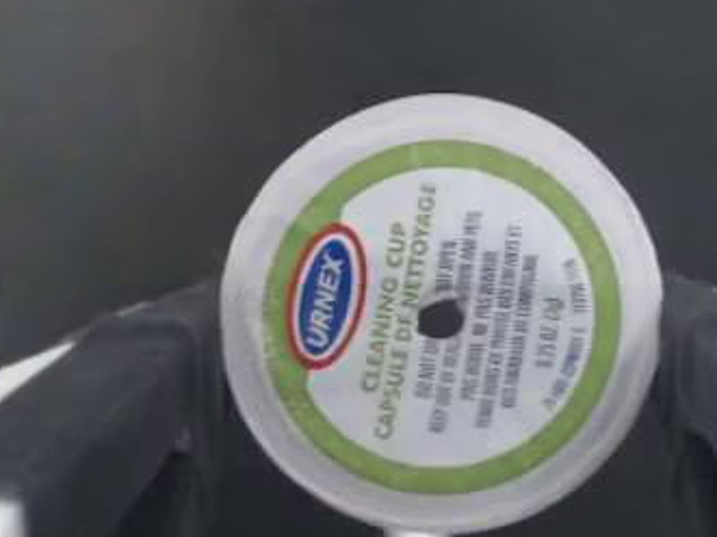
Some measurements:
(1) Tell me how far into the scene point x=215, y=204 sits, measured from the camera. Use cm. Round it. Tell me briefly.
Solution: Somewhere near 38 cm.
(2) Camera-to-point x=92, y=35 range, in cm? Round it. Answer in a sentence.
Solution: That's 40 cm.
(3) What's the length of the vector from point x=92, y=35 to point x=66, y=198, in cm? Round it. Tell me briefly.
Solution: About 5 cm.
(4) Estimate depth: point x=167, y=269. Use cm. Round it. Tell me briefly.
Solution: 37 cm or so.
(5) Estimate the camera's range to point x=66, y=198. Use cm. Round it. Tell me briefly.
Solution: 39 cm from the camera.
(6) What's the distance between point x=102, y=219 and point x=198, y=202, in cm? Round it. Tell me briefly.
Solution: 3 cm
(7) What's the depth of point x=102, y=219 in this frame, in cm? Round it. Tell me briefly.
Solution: Maybe 38 cm.
